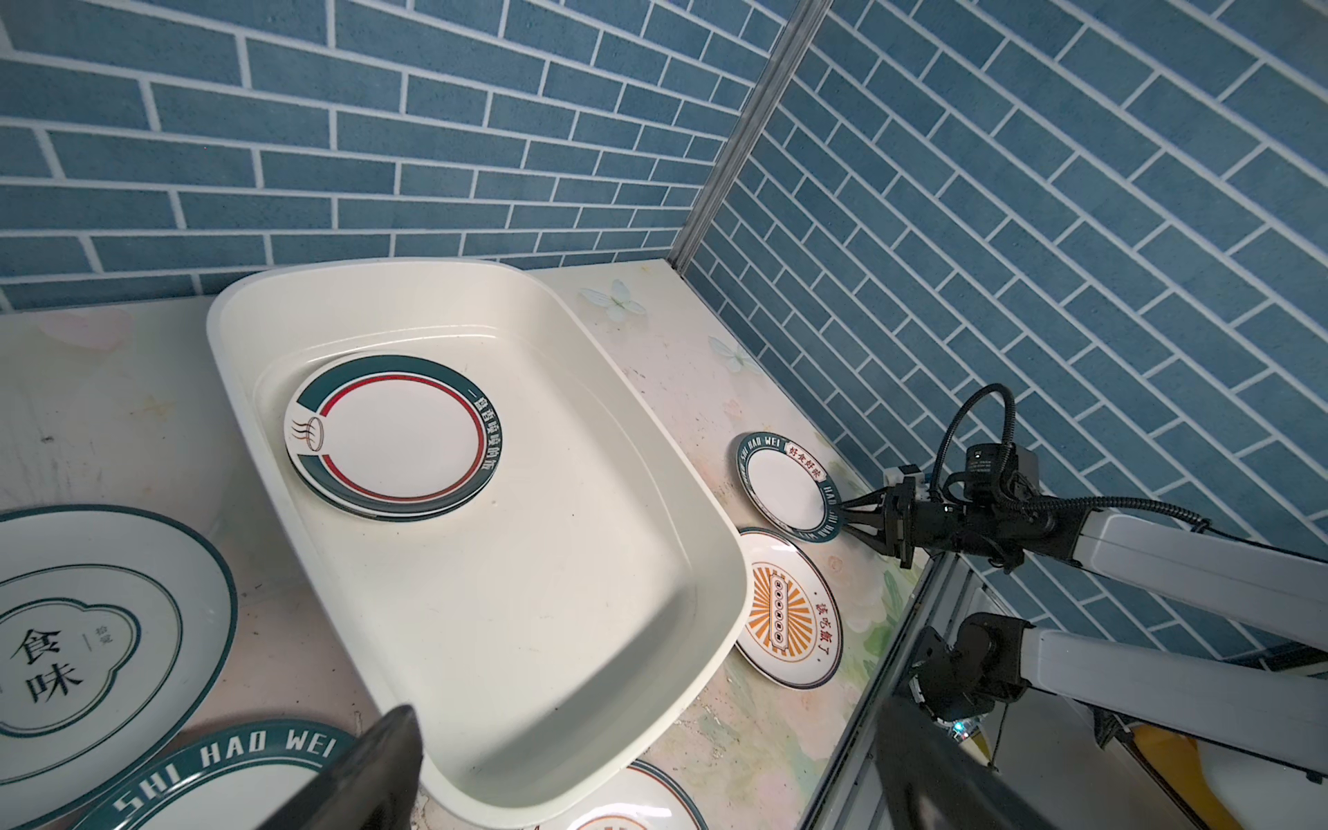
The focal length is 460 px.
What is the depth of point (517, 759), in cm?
34.6
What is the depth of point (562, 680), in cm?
39.3
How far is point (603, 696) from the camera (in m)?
0.403
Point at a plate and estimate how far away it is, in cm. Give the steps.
Location: (117, 589)
Edge pixels: (118, 507), (118, 779)
Size in pixels = 779 - 507 = 272 px
Physical size ≈ 16.4 cm
Distance = focal length * physical size / size in pixels = 460 * 16.4 / 272 = 27.7 cm
